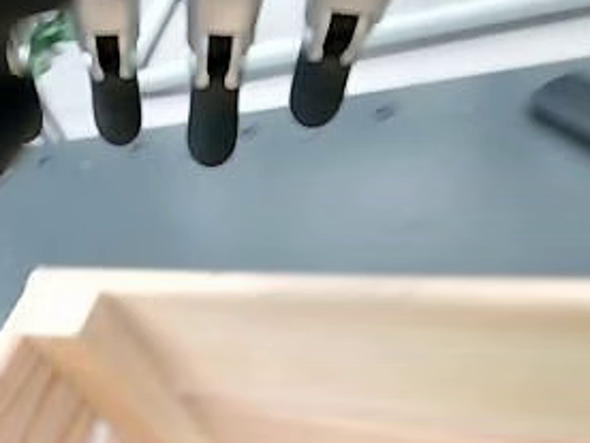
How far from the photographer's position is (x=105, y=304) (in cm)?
22.6

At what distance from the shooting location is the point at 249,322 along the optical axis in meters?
0.218

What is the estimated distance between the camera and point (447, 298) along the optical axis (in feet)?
0.631

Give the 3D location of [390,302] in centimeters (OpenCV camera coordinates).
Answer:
(2.5, 2.3, 19.7)

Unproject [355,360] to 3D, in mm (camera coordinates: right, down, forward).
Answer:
(19, 44, 219)

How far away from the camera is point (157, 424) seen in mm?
254

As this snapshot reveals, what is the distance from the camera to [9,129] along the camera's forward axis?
0.058 m

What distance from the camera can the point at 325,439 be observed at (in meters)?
0.260

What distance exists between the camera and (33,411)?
0.724ft

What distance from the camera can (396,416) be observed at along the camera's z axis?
9.27 inches

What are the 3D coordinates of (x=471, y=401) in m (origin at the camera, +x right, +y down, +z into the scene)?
(0.052, 0.055, 0.221)

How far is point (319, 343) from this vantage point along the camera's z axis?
0.217m
